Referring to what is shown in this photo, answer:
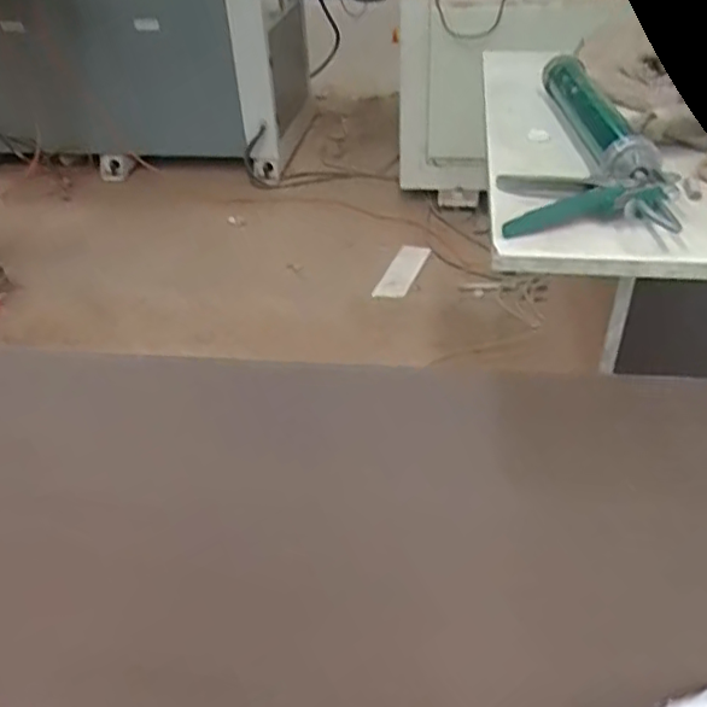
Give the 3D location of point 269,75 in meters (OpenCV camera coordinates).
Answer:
(-0.340, -1.126, 2.745)

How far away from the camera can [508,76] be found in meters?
1.145

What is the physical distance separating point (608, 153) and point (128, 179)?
2.153 m

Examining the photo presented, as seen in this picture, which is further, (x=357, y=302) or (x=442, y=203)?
(x=442, y=203)

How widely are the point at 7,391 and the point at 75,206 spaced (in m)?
1.776

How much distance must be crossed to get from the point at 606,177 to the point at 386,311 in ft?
3.985

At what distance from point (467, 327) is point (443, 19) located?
0.995 m

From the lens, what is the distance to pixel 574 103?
931mm

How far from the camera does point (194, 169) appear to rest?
103.31 inches

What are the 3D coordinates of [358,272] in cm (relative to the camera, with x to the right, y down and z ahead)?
(1.7, -25.2, 209.8)

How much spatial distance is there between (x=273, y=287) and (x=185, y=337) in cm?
31.0

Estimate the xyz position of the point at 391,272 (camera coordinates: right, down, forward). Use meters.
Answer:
(0.117, -0.251, 2.093)

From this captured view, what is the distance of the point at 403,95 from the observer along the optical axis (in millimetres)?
2349

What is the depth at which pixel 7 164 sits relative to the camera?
257.3 centimetres

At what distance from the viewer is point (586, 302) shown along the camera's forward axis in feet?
5.261

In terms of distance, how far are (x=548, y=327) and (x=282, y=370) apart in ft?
3.362

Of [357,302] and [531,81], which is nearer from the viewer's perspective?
[531,81]

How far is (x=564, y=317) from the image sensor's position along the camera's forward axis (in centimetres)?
166.8

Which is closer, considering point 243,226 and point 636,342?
point 636,342

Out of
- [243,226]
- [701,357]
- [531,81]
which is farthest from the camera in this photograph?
[243,226]

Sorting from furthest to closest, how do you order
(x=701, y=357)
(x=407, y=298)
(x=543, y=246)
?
1. (x=407, y=298)
2. (x=701, y=357)
3. (x=543, y=246)

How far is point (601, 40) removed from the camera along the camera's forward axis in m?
1.167

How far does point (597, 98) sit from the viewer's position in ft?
2.998
